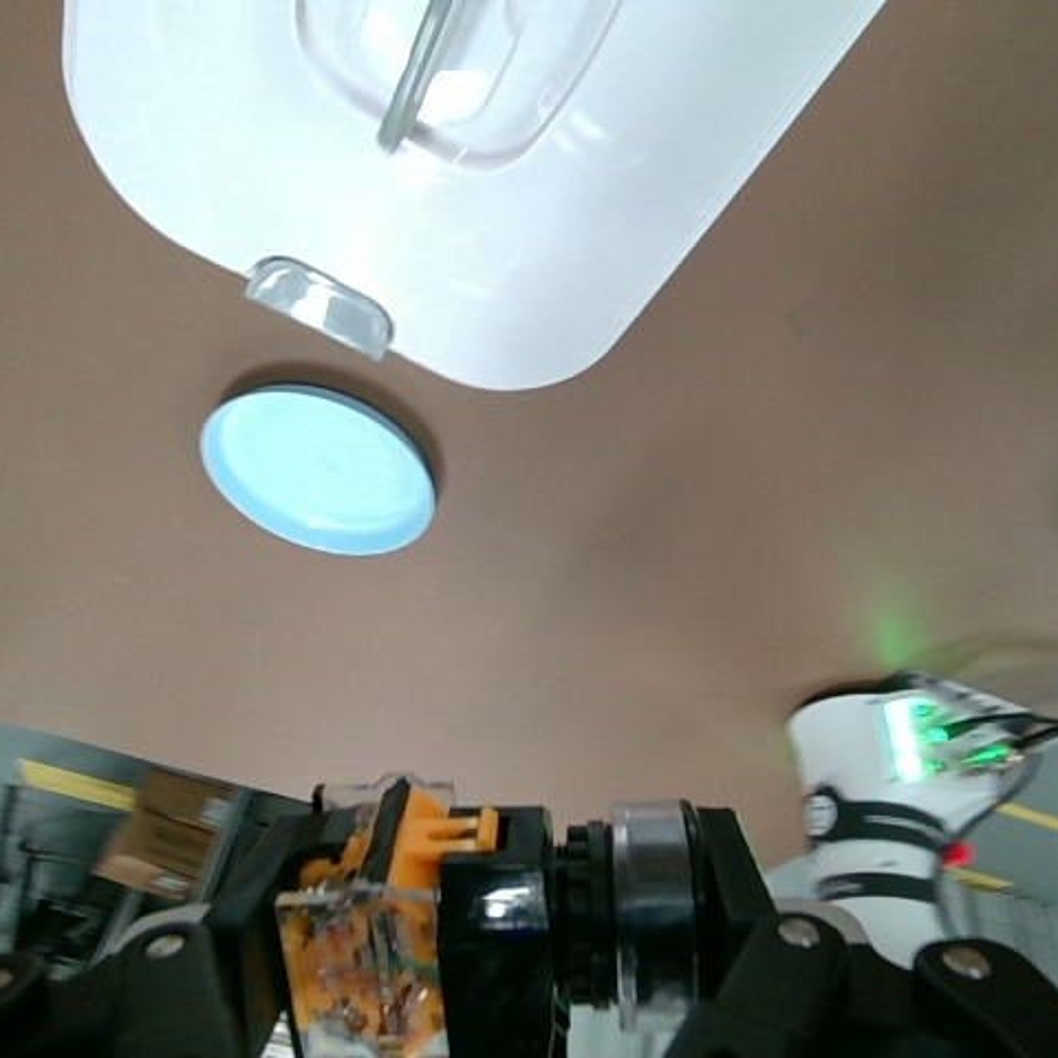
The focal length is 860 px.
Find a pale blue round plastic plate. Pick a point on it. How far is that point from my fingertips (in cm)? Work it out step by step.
Where the fingertips would meet: at (504, 843), depth: about 16.4 cm
Pale blue round plastic plate: at (307, 461), depth: about 70.1 cm
Forward = object depth - fingertip depth = 70.1 - 16.4 = 53.7 cm
Right of the fingertips: about -19.7 cm
Down from the fingertips: about -11.8 cm
Distance = sqrt(forward^2 + right^2 + down^2) = sqrt(53.7^2 + (-19.7)^2 + (-11.8)^2) = 58.4 cm
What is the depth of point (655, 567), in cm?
74.8
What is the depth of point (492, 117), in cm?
31.3
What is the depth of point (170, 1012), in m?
0.09
